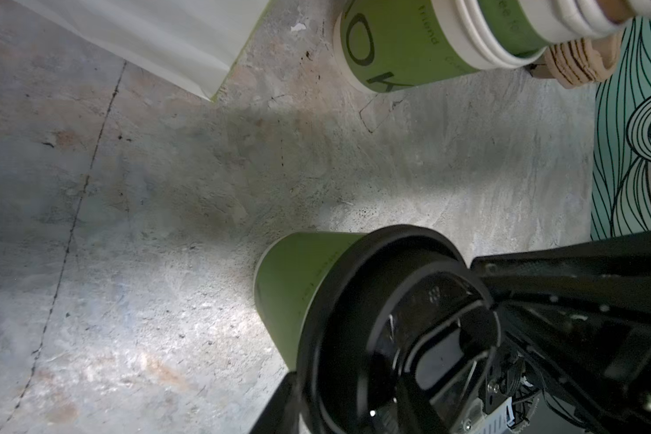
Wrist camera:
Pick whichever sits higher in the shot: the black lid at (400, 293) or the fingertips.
The black lid at (400, 293).

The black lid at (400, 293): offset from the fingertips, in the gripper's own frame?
Right: 17 millimetres / up: 22 millimetres / forward: 14 millimetres.

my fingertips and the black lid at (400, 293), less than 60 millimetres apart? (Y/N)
Y.

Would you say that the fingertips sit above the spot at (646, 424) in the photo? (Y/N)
Y.

